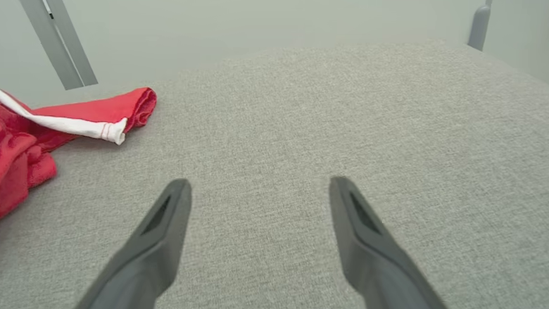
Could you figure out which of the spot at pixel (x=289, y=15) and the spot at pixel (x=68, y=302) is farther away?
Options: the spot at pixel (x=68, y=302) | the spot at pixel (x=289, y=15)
the spot at pixel (x=289, y=15)
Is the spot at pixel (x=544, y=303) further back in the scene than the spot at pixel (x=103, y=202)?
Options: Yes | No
No
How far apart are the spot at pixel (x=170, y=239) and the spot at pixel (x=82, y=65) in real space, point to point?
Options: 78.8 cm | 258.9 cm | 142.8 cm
78.8 cm
